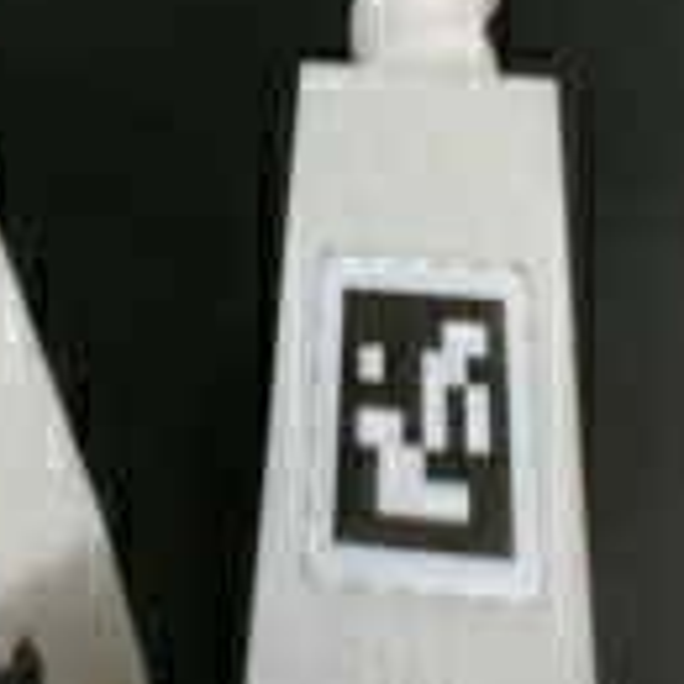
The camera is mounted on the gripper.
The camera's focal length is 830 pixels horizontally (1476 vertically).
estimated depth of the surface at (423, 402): 10 cm.
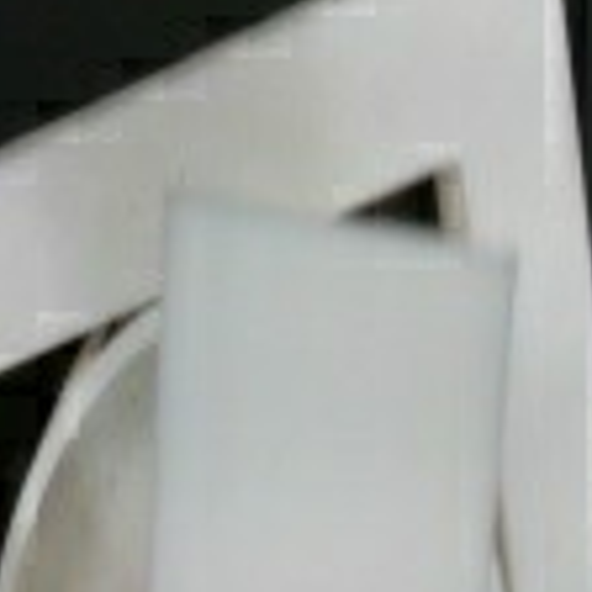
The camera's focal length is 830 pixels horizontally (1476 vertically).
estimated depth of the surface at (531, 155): 15 cm.
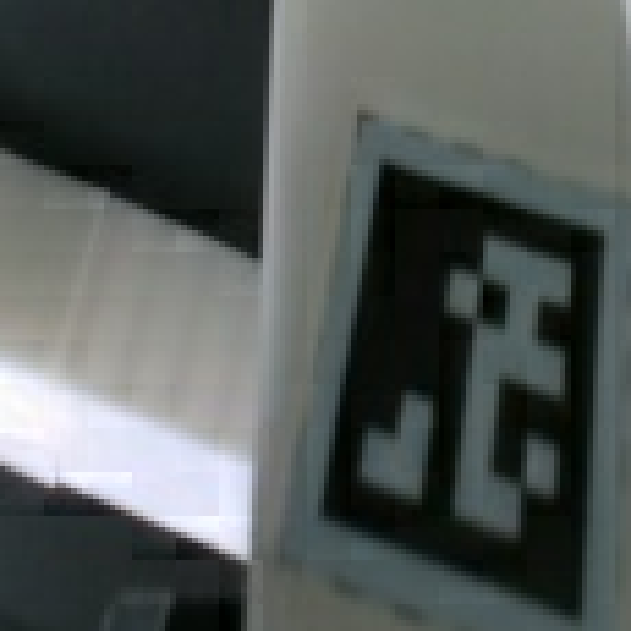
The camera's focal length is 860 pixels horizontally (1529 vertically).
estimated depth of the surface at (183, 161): 19 cm.
